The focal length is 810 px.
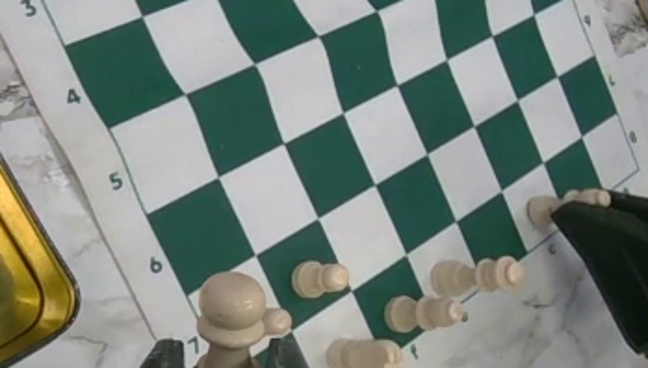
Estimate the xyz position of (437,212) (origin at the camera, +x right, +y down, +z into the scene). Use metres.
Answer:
(0.056, 0.015, 0.405)

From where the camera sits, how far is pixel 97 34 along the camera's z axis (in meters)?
0.322

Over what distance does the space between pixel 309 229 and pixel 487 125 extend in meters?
0.127

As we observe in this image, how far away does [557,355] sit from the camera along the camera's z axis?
1.444 feet

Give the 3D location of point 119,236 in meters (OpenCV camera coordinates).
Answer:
(-0.081, 0.021, 0.313)

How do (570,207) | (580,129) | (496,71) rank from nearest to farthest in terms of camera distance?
(570,207) → (496,71) → (580,129)

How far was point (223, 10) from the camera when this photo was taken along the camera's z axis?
1.166ft

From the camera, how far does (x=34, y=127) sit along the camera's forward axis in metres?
0.304

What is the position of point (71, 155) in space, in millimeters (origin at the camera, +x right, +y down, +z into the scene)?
(-98, -11, 307)

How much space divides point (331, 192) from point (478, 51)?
0.409 ft

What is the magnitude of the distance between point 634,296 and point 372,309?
0.126m

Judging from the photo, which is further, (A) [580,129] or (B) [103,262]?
(A) [580,129]

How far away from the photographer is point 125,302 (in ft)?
1.022

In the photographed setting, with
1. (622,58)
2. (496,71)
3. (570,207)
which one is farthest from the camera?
(622,58)

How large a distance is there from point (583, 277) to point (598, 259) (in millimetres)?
63

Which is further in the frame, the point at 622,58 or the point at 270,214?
the point at 622,58

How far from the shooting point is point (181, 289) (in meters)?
0.324

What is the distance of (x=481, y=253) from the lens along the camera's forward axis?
41.8 centimetres

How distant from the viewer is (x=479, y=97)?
17.06 inches

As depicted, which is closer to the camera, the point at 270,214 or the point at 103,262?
the point at 103,262

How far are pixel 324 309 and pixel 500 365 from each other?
0.113 metres

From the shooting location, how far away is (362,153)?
1.267ft

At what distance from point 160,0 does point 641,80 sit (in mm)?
315
